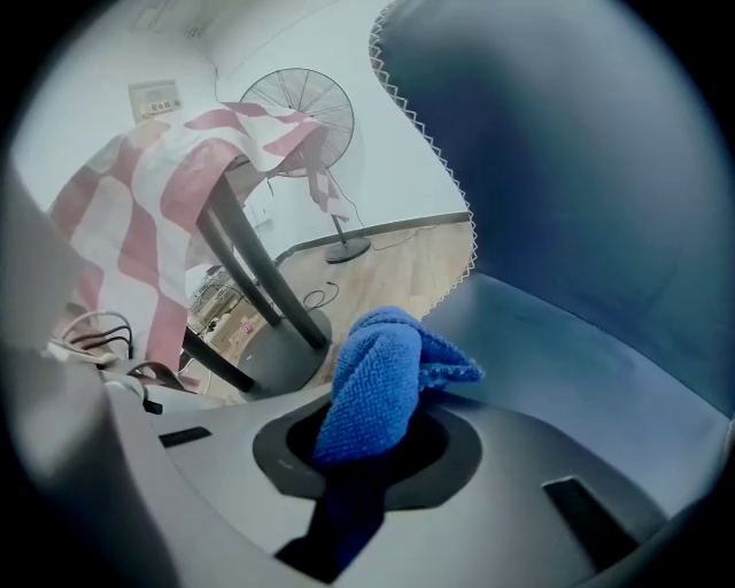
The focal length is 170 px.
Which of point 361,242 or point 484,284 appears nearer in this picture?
point 484,284

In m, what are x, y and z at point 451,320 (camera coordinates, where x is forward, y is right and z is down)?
(0.158, 0.079, 0.026)

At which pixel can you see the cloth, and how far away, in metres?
(381,384), 0.071 metres

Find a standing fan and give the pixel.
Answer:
[302, 109]

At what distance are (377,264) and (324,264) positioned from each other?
499 millimetres

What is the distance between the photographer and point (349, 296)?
0.99 metres

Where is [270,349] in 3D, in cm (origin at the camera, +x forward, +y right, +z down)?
(82.1, -53.0, 29.5)

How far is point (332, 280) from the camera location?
1180mm

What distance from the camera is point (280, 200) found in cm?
155.7

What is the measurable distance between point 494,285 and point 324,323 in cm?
81.9

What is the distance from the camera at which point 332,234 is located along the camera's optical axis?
5.725 ft

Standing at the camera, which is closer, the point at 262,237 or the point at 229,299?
the point at 229,299

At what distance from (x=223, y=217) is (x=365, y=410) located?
2.045 feet

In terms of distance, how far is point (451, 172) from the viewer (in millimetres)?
128

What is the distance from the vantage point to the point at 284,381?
0.65 m

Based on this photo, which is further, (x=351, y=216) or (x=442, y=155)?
(x=351, y=216)

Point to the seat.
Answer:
(598, 379)

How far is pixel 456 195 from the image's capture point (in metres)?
1.22

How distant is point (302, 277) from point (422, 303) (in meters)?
0.99

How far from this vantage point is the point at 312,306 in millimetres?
1019
